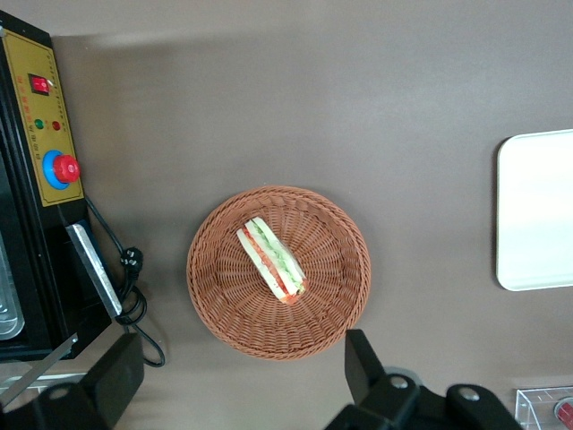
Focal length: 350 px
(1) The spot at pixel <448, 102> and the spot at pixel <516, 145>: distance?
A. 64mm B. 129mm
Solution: B.
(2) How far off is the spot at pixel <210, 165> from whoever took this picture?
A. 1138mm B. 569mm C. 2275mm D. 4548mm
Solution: B.
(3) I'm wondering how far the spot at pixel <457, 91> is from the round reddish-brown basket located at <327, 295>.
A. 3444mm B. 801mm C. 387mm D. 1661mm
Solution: C.
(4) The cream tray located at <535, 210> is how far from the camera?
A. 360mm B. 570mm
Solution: B.
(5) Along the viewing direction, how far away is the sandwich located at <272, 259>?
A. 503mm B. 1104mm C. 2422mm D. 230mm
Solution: A.
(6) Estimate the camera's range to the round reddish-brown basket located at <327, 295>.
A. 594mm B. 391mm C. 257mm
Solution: A.
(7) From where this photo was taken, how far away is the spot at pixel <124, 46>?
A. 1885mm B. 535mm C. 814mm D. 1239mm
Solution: B.
